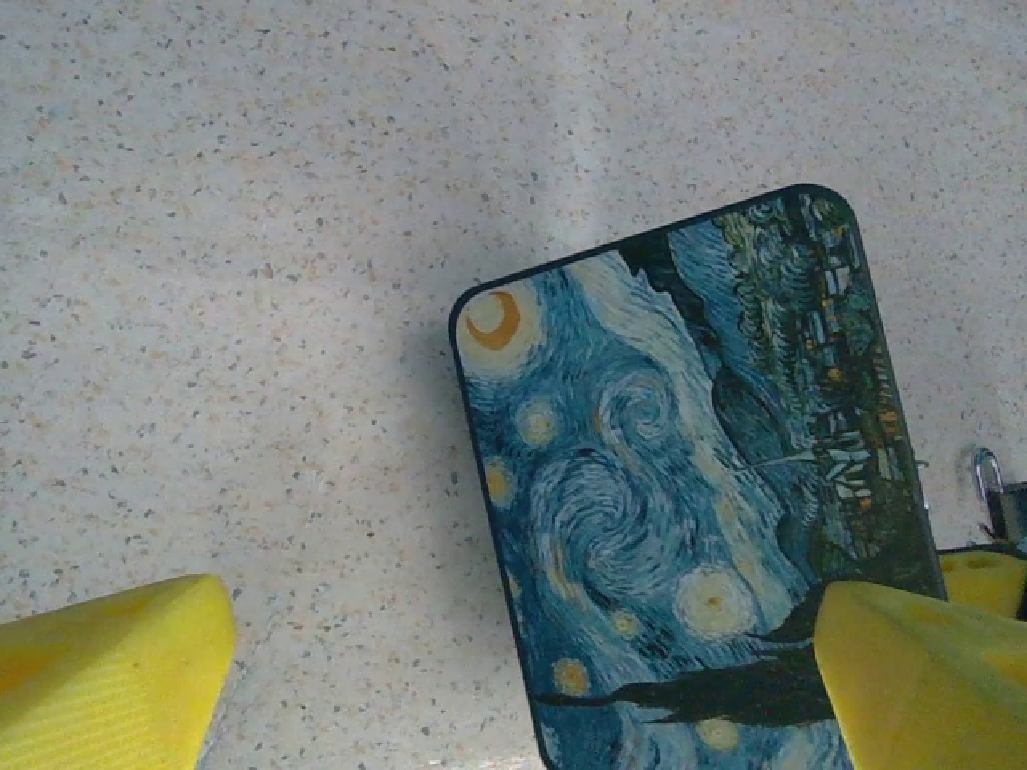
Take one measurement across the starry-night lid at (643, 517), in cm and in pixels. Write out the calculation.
True span ≈ 13.3 cm
Opposite edges: (497, 551), (912, 455)
Apparent span = √((912 - 497)² + (551 - 455)²) = 426 px
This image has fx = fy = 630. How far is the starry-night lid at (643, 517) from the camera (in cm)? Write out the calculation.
Distance from the camera = focal length × true span / apparent span = 630 × 13.3 / 426 = 19.7 cm
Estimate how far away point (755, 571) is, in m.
0.188
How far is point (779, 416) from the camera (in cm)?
18.6
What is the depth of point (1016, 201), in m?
0.399
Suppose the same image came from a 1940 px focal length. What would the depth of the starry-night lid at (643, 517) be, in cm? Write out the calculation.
Distance from the camera = focal length × true span / apparent span = 1940 × 13.3 / 426 = 60.6 cm
